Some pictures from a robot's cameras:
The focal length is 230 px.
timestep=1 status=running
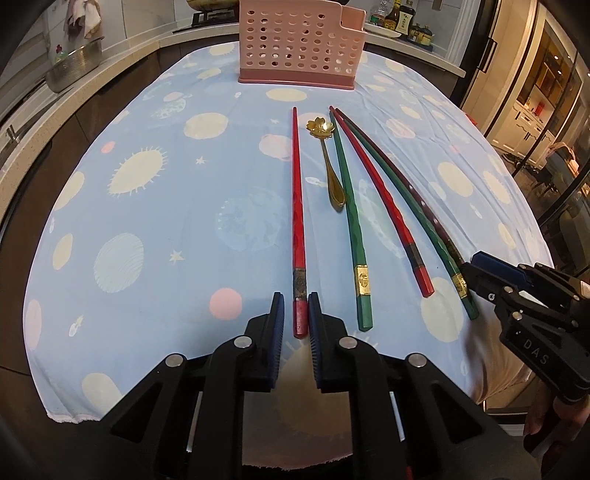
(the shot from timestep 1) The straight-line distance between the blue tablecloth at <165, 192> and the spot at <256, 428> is 17.4 centimeters.
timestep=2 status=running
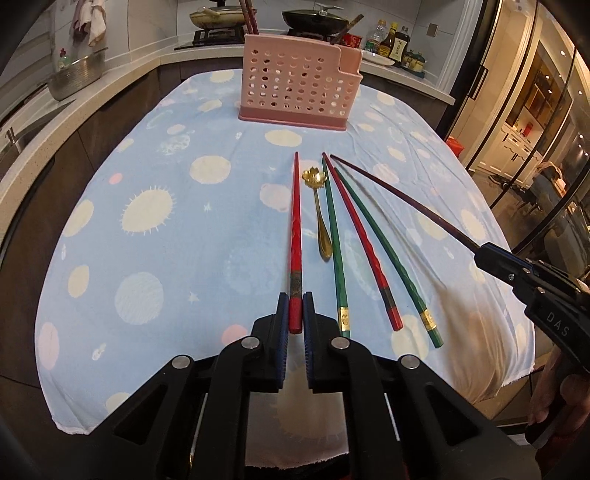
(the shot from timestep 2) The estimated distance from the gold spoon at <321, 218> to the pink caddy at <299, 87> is 21.3 centimeters.
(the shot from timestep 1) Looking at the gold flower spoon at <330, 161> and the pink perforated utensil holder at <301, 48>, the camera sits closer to the gold flower spoon.
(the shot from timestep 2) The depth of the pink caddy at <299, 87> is 28.2 centimeters.
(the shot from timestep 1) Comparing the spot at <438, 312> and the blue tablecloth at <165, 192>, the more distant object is the blue tablecloth at <165, 192>.
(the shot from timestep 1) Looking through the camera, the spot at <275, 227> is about 14.9 centimeters away.
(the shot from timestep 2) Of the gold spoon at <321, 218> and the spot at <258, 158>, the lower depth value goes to the gold spoon at <321, 218>.
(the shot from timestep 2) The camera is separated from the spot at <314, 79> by 27.3 centimeters.
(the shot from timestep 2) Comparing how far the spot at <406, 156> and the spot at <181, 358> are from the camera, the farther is the spot at <406, 156>.
